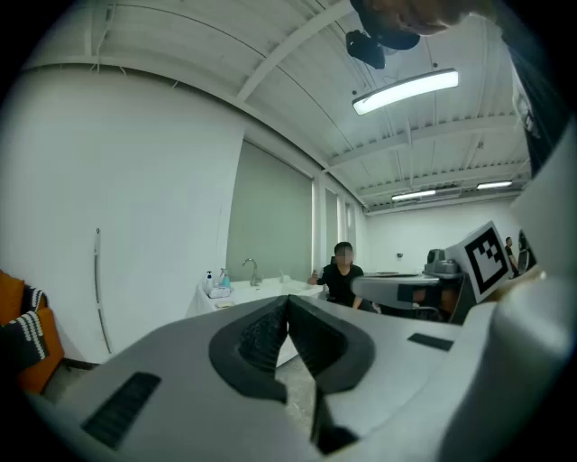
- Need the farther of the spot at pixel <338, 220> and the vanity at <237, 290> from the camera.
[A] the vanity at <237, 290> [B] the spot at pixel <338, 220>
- [B]
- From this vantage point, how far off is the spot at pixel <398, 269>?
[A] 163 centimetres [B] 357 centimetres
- [B]
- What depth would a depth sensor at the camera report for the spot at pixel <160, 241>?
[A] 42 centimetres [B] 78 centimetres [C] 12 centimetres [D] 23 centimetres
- [B]
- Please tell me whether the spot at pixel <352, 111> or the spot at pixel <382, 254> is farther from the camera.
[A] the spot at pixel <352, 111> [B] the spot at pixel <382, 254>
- [B]
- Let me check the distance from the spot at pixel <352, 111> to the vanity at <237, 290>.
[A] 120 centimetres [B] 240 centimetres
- [B]
